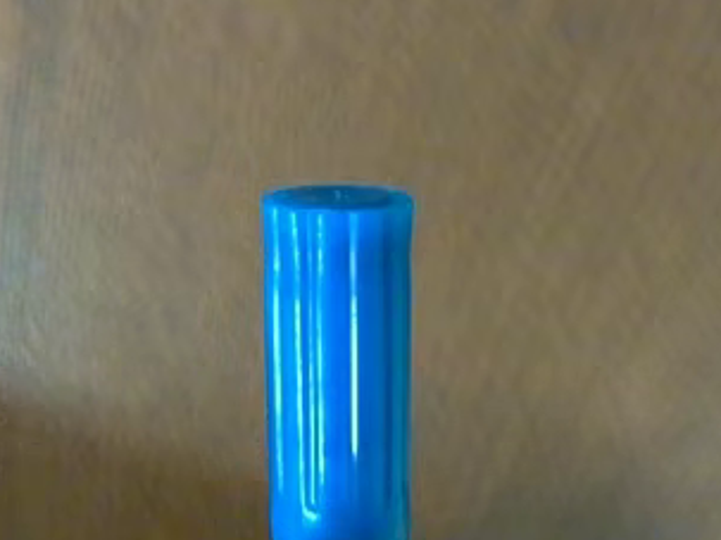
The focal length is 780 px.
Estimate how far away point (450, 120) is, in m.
0.20
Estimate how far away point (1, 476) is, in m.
0.23
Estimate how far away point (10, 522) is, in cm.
24.0
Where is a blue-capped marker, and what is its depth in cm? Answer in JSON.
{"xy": [336, 222], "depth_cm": 7.0}
